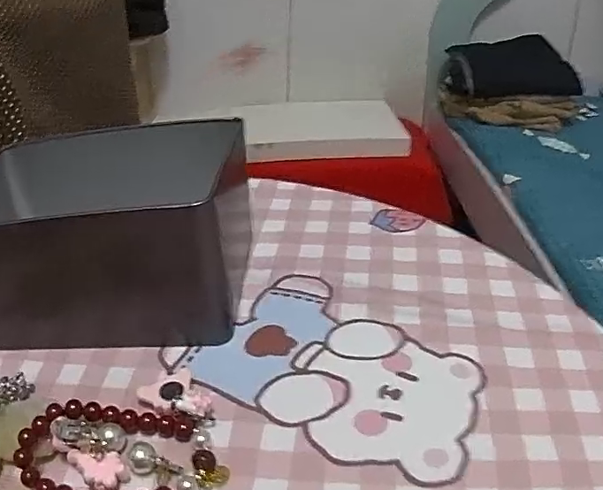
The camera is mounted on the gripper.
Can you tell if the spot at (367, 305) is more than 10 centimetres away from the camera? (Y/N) Y
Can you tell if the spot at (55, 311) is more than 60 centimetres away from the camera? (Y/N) N
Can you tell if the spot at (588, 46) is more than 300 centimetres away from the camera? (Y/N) N
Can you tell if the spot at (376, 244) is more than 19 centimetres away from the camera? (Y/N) Y
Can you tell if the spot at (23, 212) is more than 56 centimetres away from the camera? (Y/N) N
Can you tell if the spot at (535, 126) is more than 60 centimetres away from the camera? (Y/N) Y
